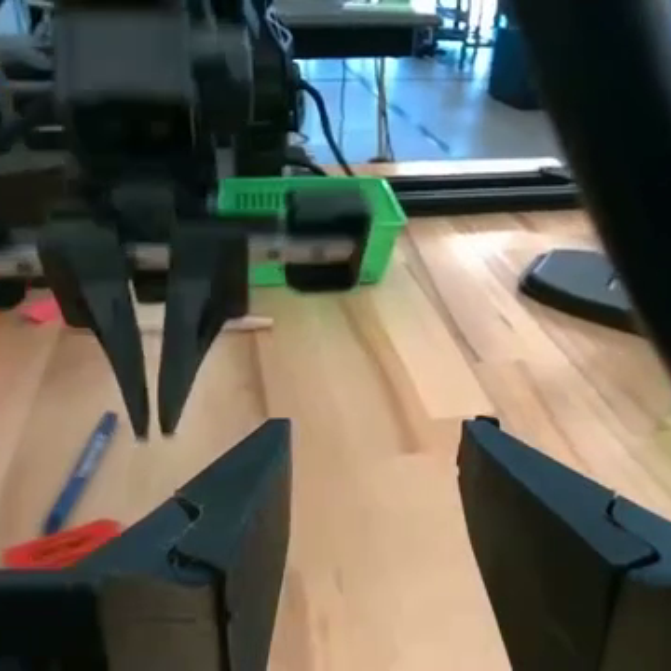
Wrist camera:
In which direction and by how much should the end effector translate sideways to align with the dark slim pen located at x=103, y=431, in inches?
The side-to-side move that centers the gripper on the dark slim pen located at x=103, y=431 is 5.3 inches left.
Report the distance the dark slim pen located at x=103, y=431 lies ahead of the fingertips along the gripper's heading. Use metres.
Looking down the gripper's axis, the fingertips are behind the dark slim pen located at x=103, y=431 by 0.204 metres.
